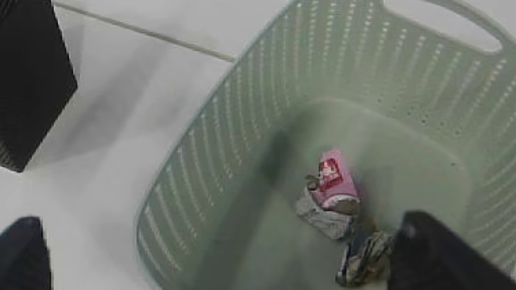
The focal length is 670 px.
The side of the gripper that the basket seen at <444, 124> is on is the right.
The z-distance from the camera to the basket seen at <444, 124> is 0.413 metres.
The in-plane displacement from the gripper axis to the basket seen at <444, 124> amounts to 0.144 metres right and 0.117 metres down.
